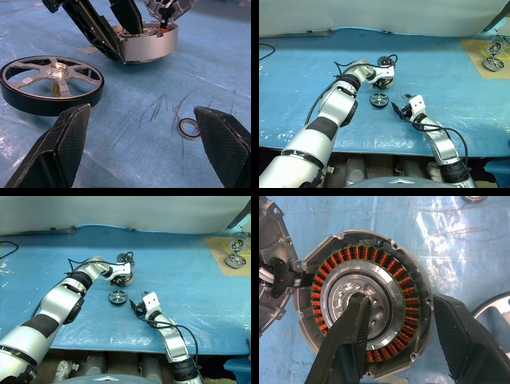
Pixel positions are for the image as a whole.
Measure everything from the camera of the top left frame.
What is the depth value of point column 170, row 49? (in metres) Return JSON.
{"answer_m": 0.17}

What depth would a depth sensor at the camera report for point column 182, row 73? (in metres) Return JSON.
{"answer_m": 0.19}

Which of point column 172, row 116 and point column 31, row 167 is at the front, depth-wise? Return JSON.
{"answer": "point column 31, row 167"}

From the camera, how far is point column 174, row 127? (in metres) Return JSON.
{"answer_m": 0.14}

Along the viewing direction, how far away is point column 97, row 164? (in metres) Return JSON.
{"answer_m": 0.11}

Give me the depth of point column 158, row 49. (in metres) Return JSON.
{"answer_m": 0.17}

